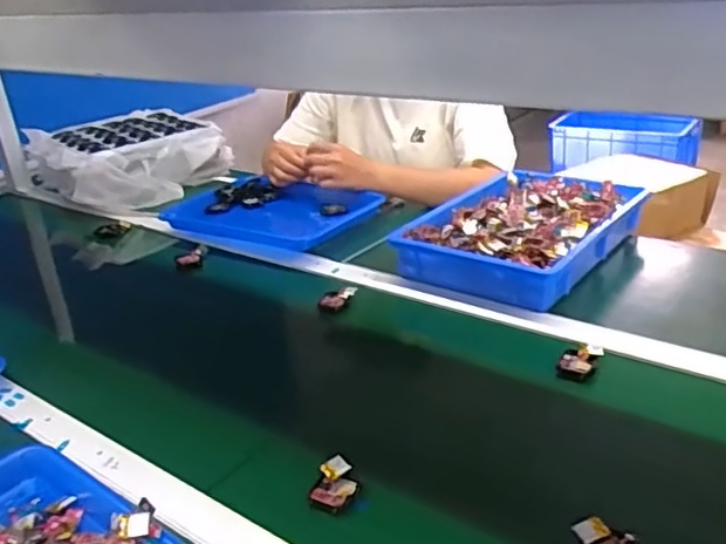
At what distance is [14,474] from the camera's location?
62.2 cm

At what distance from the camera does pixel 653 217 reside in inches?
89.86

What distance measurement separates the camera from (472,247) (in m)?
0.87

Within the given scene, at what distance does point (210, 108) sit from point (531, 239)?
1.81m

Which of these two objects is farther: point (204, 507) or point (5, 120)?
point (5, 120)

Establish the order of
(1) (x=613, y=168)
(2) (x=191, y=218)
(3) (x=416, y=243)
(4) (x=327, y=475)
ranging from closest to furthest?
(4) (x=327, y=475) < (3) (x=416, y=243) < (2) (x=191, y=218) < (1) (x=613, y=168)

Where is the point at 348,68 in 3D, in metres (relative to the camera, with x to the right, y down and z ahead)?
(-0.007, -0.104, 0.353)

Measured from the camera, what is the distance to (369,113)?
1296mm

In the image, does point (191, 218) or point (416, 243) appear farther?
point (191, 218)

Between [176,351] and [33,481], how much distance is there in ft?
4.13

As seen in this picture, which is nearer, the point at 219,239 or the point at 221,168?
the point at 219,239

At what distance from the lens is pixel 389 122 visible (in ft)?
4.17

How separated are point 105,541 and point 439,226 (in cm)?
59.9

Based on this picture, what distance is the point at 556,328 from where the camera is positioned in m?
0.80

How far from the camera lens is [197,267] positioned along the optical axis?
105.8cm

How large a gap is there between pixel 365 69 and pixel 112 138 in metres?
1.12

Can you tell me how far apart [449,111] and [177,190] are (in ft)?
1.76

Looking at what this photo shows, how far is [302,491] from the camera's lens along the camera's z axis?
58.2 centimetres

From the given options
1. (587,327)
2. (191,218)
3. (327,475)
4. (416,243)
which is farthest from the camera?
(191,218)

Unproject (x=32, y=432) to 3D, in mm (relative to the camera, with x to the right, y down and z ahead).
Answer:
(-341, 165, 711)

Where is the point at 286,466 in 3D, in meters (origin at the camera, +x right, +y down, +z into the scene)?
(-0.067, 0.168, 0.600)

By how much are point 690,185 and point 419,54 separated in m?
2.21

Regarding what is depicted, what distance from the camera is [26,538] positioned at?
545 millimetres
